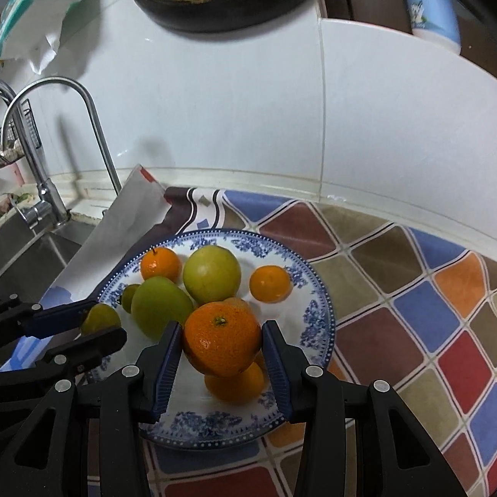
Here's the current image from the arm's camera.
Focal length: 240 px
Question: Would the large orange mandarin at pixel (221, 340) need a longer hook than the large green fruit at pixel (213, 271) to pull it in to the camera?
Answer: no

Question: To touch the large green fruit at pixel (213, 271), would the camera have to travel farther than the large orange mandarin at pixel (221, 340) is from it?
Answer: yes

